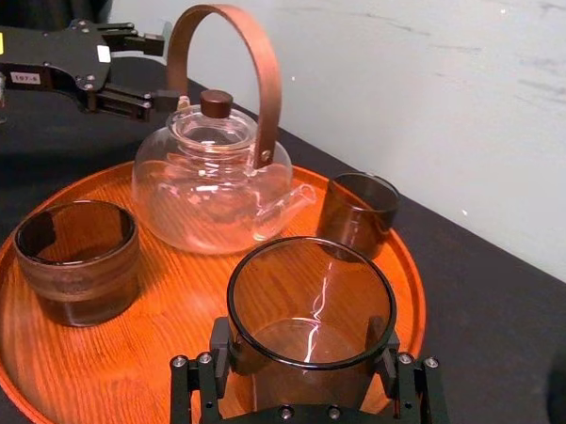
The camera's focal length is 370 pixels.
Measure the straight-line distance from the round wooden tray @ 166,307 to the spot at 76,411. Report lengths in centimeters. Tell me briefly.
Answer: Roughly 8.3 cm.
Estimate how far from the lens the round wooden tray @ 166,307 is. Report lengths in centimeters. Tell me briefly.
Answer: The camera is 26.9 cm from the round wooden tray @ 166,307.
Estimate the camera's range to the spot at 488,362. Report lengths in centimeters. Tell me briefly.
Answer: About 27.1 cm.
Which is closer to the camera if you compare the spot at 391,28 and the spot at 76,411? Tell me briefly.
Answer: The closer one is the spot at 76,411.
From the camera's point of view, is the spot at 52,124 or the spot at 346,299 farther away? Tell me briefly.
Answer: The spot at 52,124 lies farther out.
What is the distance between the spot at 391,28 and the spot at 346,299, measured point to point? Report lengths in centimeters. Tell me briefly.
Answer: I get 35.7 cm.
Tell me if the spot at 0,194 is nearer to the camera than 20 cm. Answer yes or no.
Answer: No.
